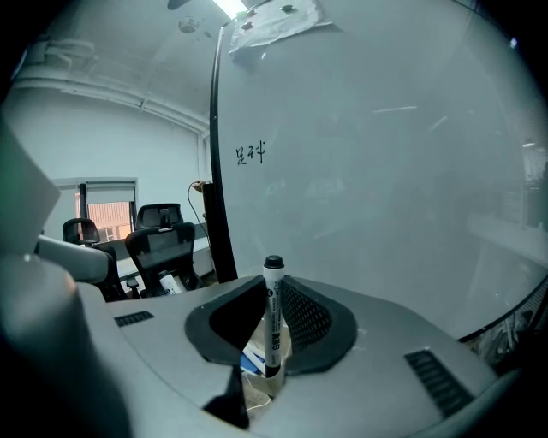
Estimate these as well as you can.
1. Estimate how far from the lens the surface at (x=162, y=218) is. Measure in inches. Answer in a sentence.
From where the picture was taken, the surface at (x=162, y=218) is about 27.2 in away.
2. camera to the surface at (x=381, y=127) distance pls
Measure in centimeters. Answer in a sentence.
Looking through the camera, the surface at (x=381, y=127) is about 9.1 cm away.
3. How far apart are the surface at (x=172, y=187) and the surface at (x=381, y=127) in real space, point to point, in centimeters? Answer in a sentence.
Taking depth into account, the surface at (x=172, y=187) and the surface at (x=381, y=127) are 244.5 cm apart.
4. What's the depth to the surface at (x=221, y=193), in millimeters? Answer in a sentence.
The surface at (x=221, y=193) is at a depth of 192 mm.
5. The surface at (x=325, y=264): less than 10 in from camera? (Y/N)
Y
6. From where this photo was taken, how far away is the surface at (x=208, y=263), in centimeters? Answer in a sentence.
The depth of the surface at (x=208, y=263) is 223.8 cm.
